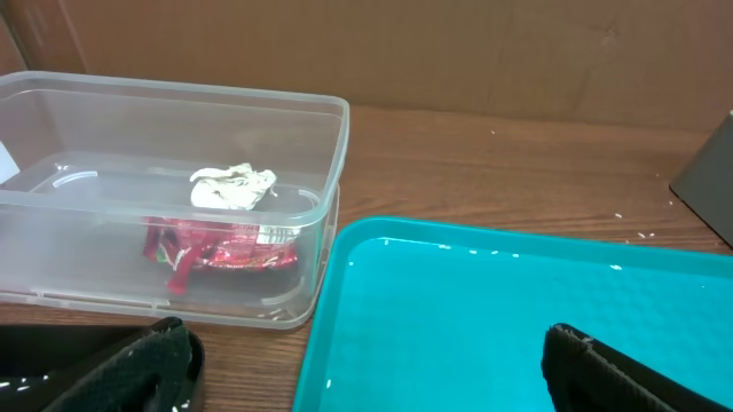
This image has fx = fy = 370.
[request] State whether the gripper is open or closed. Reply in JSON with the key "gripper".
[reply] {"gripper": "open"}
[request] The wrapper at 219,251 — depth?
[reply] 23.9 cm.
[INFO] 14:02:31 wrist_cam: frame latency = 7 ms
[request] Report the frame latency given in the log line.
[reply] The frame latency is 7 ms.
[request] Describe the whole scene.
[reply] A clear plastic tub holding a crumpled white item and a shiny red wrapper sits on a brown wood-grain surface, next to a bright blue tray with nothing lying in its visible part. Brown cardboard-like panels stand behind them, and small white specks are scattered around. Two dark gripper fingers reach in from the bottom of the view.
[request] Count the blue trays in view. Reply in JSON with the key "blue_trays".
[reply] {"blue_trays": 1}
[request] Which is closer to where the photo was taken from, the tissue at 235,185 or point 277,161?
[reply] The tissue at 235,185.
